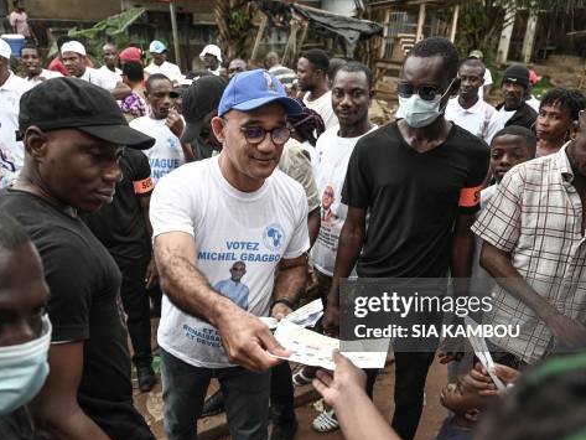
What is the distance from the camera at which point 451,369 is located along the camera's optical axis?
3241 mm

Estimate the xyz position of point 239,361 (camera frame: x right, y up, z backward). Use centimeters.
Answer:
(-20, -52, -175)

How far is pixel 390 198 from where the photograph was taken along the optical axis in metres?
2.78

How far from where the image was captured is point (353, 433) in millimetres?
1380

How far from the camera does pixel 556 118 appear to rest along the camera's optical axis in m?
3.97

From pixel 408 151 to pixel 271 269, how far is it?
1.03 meters

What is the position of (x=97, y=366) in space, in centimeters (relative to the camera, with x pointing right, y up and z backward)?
(-71, -53, -172)

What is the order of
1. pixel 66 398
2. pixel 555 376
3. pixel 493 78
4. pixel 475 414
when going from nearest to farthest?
1. pixel 555 376
2. pixel 66 398
3. pixel 475 414
4. pixel 493 78

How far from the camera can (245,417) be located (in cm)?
243

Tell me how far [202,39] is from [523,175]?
681 inches

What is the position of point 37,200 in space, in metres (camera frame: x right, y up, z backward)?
(-0.86, 0.07, -1.60)

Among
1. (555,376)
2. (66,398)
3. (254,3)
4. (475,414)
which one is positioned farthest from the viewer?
(254,3)

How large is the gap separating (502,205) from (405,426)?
1467mm

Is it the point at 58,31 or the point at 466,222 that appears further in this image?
the point at 58,31

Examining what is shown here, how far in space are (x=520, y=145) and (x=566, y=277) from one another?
1.48 m

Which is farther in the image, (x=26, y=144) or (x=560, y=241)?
(x=560, y=241)

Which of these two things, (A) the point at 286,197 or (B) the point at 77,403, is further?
(A) the point at 286,197

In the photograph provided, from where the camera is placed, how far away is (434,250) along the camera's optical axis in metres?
2.87

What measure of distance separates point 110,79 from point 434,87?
7040 mm

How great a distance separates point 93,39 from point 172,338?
15706 mm

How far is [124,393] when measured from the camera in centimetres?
185

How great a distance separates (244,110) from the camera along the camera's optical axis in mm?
2180

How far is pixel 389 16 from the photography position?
1485 centimetres
